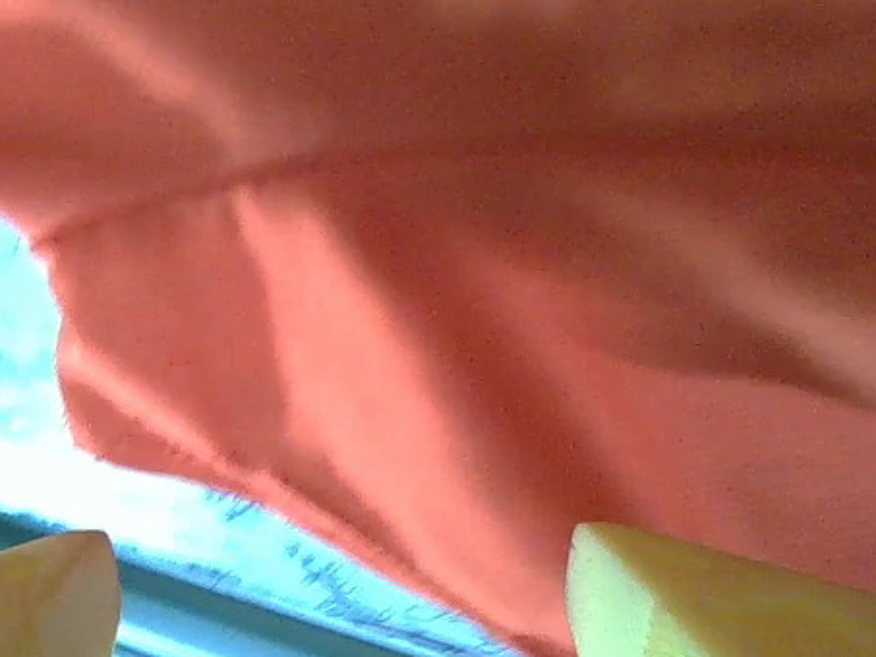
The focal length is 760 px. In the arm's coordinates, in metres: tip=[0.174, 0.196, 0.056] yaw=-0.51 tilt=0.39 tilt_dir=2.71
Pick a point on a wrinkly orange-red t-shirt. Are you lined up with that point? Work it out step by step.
Wrinkly orange-red t-shirt: at (472, 169)
Spot straight below the gripper: (427, 394)
Offset right in the picture ~ 0.003 m
Offset up in the picture ~ 0.036 m
Picture right, in the arm's axes = (cos(yaw), sin(yaw)) = (cos(-0.51), sin(-0.51)) = (0.873, -0.488)
Picture up, in the arm's axes = (-sin(yaw), cos(yaw)) = (0.488, 0.873)
Move = offset right * picture right + offset up * picture up = 0.003 * (0.873, -0.488) + 0.036 * (0.488, 0.873) = (0.020, 0.030) m
New position = tip + move = (0.174, 0.196) + (0.020, 0.030) = (0.194, 0.226) m
Distance to move = sqrt(0.020**2 + 0.030**2) = 0.036 m
Lined up (within 0.02 m)? 0.036 >= 0.02, so no
